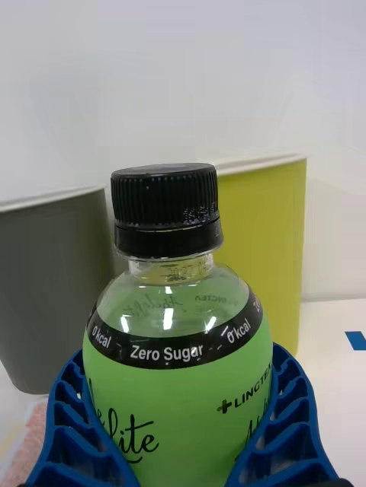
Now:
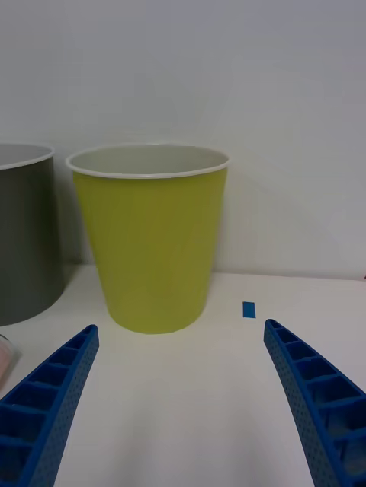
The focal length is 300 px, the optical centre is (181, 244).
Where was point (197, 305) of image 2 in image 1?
[293, 339]
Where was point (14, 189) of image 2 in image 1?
[66, 222]
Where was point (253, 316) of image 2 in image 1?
[365, 347]
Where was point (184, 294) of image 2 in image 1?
[278, 324]
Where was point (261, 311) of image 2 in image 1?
out of view
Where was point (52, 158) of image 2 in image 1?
[103, 190]
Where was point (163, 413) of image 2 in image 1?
out of view
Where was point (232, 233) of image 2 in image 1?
[310, 251]
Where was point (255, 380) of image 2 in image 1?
out of view
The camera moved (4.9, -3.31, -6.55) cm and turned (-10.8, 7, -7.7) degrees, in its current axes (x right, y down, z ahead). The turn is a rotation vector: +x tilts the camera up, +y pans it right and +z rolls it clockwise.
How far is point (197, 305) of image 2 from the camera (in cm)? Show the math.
Match in image 1: (293, 339)
Lens distortion: small
With the camera's turn undone = (293, 339) rotated by (10.8, -7, 7.7) degrees = (240, 288)
Shift in x = 240 - 197 = 43 px
Pixels from centre = 240 - 181 = 59 px
Depth = (focal length * move right - pixels from centre * move ahead) / shift = (300 * 4.9 - 59 * (-6.55)) / 43 = (1470 - (-386.45)) / 43 = 1856.45 / 43 = 43.2 cm
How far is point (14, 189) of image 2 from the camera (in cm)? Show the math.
Match in image 1: (66, 222)
Lens distortion: small
With the camera's turn undone = (66, 222) rotated by (10.8, -7, 7.7) degrees = (25, 141)
Shift in y = 141 - 189 = -48 px
Pixels from centre = 141 - 244 = -103 px
Depth = (focal length * move down - pixels from centre * move ahead) / shift = (300 * (-3.31) - (-103) * (-6.55)) / (-48) = (-993 - 674.65) / (-48) = -1667.65 / (-48) = 34.7 cm
